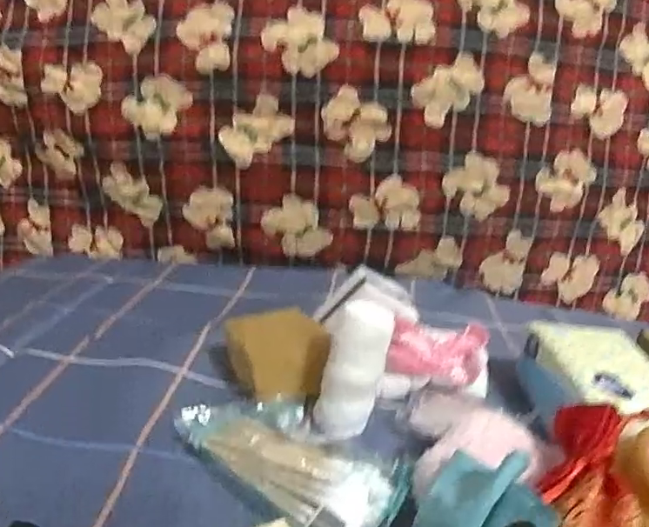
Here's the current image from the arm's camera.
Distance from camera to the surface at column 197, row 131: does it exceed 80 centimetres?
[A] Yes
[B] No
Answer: [B]
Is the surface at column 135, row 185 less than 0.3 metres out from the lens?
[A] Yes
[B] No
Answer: [B]
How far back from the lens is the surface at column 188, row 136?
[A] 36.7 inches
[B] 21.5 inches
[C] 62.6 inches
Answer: [B]
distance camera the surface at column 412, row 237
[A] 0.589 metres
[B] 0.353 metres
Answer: [A]
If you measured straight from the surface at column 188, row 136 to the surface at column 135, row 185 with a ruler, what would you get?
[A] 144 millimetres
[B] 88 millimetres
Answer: [B]
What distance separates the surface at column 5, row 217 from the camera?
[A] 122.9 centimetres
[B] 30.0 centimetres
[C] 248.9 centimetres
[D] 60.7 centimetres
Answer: [D]
